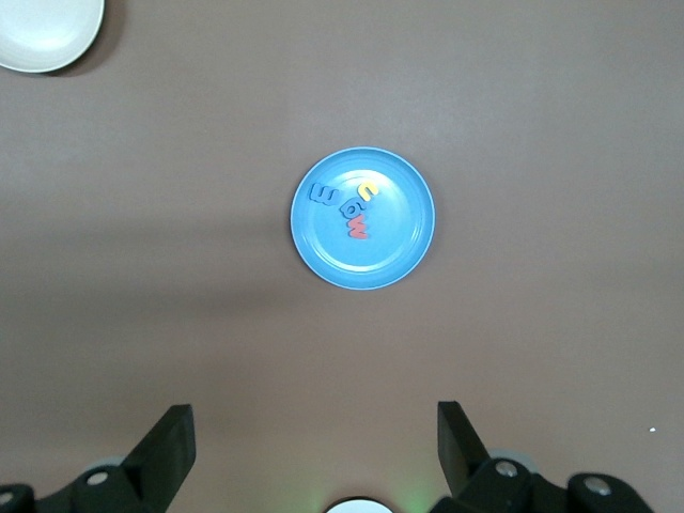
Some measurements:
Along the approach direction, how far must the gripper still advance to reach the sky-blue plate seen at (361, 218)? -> ~0.432 meters
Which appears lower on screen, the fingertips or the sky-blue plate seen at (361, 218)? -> the fingertips
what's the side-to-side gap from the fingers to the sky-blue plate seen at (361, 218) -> 0.039 meters to the right
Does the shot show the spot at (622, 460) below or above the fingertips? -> below
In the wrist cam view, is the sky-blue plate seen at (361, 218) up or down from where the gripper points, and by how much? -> 0.066 meters up
